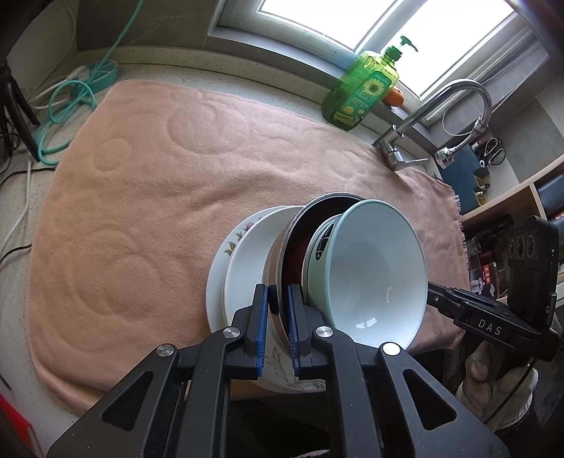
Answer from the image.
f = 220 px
[request] What's the camera's distance to the green dish soap bottle at pixel x=360, y=88?
[reply] Approximately 34.7 cm
[request] What distance separates the pale blue bowl at pixel x=374, y=268 from the camera?
[reply] Approximately 16.3 cm
[request] Give the pixel coordinates of the pink towel.
[reply] x=141, y=197
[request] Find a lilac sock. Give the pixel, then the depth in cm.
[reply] I don't see a lilac sock.
[request] What is the depth value of the white plate at pixel x=247, y=254?
[reply] Approximately 18.1 cm
